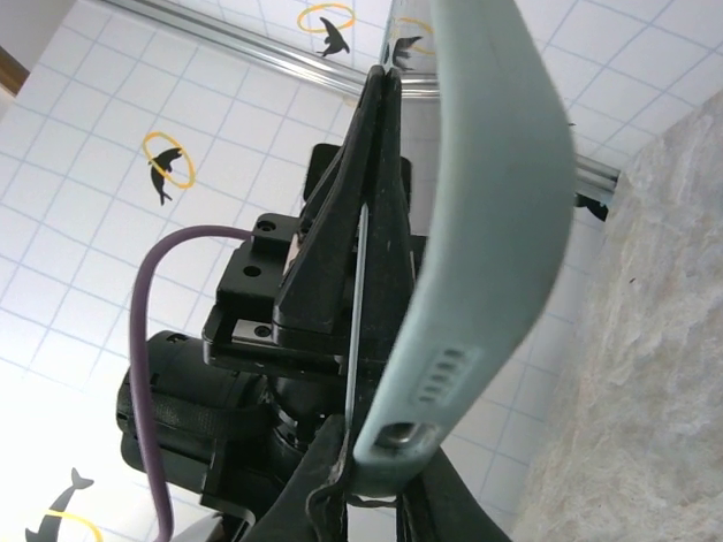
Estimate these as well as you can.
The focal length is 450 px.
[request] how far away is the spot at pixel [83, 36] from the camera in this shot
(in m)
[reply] It's about 0.756 meters away.
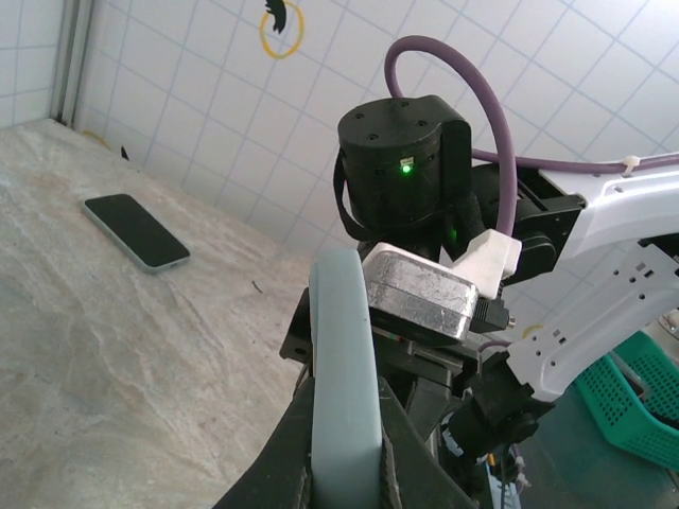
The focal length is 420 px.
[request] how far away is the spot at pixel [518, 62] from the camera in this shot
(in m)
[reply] It's about 0.616 meters away.
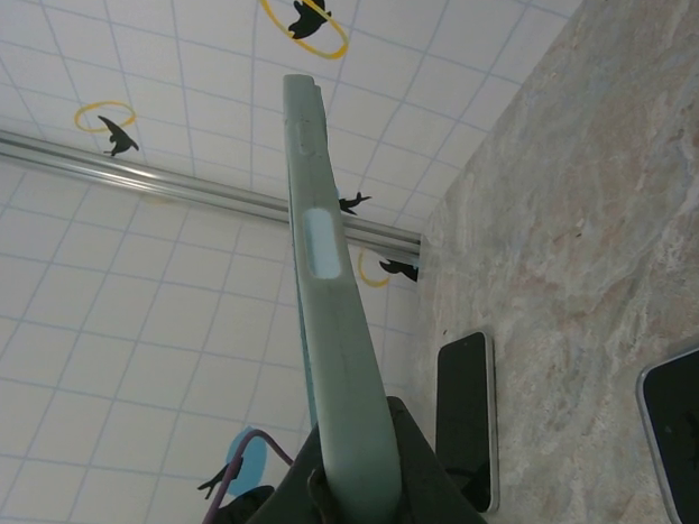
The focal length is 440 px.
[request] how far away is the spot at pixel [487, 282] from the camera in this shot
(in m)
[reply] It's about 0.430 meters away.
